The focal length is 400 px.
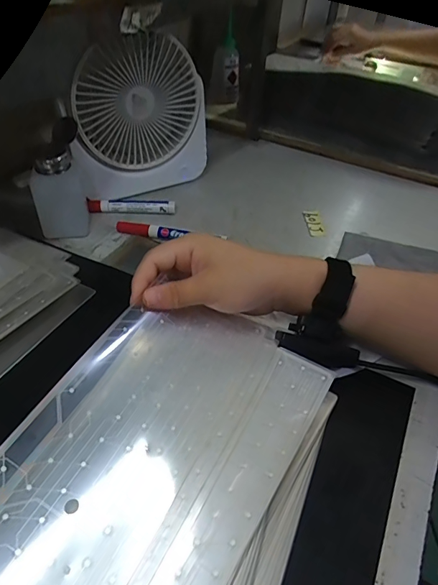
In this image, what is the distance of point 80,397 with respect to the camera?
0.944 ft

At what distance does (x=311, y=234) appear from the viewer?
540 mm

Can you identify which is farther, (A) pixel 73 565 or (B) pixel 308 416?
(B) pixel 308 416

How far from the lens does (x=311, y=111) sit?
2.529 ft

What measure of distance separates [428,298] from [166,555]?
0.29 meters

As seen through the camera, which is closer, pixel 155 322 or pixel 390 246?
pixel 155 322

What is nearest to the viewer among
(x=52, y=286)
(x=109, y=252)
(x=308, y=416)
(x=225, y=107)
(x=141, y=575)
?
(x=141, y=575)

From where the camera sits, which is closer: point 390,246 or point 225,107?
point 390,246

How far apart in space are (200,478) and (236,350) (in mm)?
111

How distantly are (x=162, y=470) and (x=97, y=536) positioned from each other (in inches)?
2.10

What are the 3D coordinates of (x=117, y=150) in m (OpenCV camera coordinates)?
(-0.134, -0.188, 0.533)

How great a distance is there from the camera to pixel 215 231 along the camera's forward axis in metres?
0.55

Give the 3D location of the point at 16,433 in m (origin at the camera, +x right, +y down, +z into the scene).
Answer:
(-0.131, 0.091, 0.261)

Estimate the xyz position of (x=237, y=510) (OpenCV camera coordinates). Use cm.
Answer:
(1.2, 13.9, 25.8)

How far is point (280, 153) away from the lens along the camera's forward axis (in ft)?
2.34

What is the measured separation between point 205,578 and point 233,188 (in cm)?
50.2

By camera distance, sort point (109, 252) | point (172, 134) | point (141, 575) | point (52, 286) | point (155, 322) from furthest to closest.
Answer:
point (172, 134), point (109, 252), point (52, 286), point (155, 322), point (141, 575)

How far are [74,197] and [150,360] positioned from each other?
0.26 meters

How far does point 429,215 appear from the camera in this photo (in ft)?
2.08

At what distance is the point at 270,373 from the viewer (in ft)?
1.09

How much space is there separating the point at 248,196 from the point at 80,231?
0.784 ft

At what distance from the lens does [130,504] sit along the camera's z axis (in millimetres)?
256

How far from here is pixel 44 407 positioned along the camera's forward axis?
274mm
